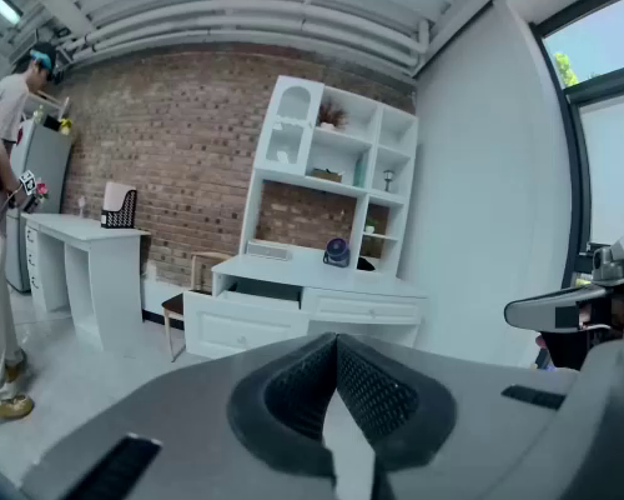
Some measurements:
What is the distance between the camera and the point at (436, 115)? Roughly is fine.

43in

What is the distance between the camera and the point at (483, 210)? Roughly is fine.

29in

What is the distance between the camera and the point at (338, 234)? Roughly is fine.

56in

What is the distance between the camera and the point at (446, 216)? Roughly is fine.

40in

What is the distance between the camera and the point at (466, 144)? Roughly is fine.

33in

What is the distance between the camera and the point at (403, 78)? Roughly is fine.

50in

